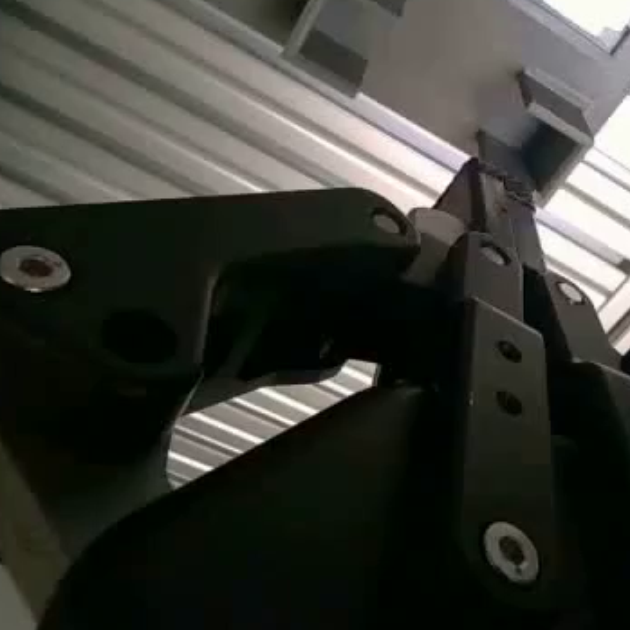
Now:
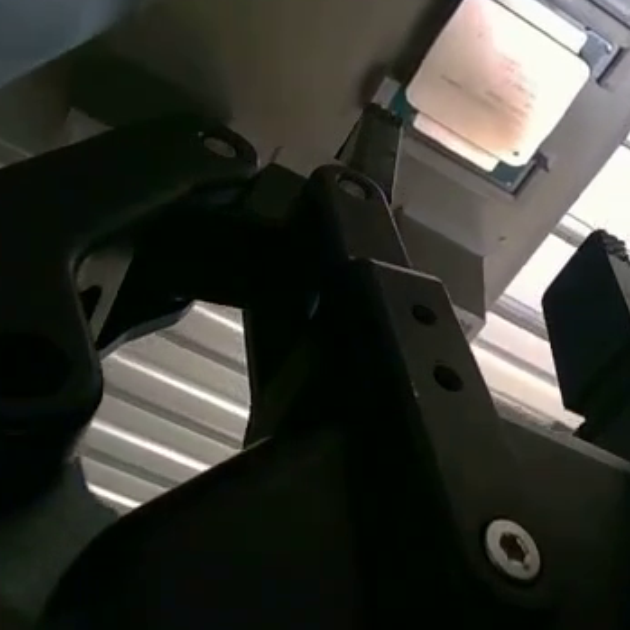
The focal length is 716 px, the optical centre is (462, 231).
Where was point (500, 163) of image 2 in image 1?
[605, 28]
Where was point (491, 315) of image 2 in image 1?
[581, 166]
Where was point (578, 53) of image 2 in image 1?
out of view
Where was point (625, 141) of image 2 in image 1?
out of view
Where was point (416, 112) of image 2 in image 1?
out of view
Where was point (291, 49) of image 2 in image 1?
out of view
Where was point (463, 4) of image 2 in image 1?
out of view
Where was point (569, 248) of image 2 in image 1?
out of view
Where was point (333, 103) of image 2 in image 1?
out of view
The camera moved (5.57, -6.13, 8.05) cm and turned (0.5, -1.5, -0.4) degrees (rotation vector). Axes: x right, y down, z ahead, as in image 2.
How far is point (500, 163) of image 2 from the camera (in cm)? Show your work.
Match in image 1: (605, 28)
Lens distortion: small
Without the rotation = (605, 28) rotated by (-0.5, 1.5, 0.4) degrees = (626, 35)
Disparity in y = 35 - 163 = -128 px
Pixels from centre = 35 - 231 = -196 px
Depth = (focal length * move down - pixels from centre * move ahead) / disparity = (716 * (-6.13) - (-196) * 8.05) / (-128) = (-4389.08 - (-1577.8)) / (-128) = -2811.28 / (-128) = 22.0 cm
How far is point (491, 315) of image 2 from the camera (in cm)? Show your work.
Match in image 1: (581, 166)
Lens distortion: small
Without the rotation = (581, 166) rotated by (-0.5, 1.5, 0.4) degrees = (601, 173)
Disparity in y = 173 - 315 = -142 px
Pixels from centre = 173 - 231 = -58 px
Depth = (focal length * move down - pixels from centre * move ahead) / disparity = (716 * (-6.13) - (-58) * 8.05) / (-142) = (-4389.08 - (-466.9)) / (-142) = -3922.18 / (-142) = 27.6 cm
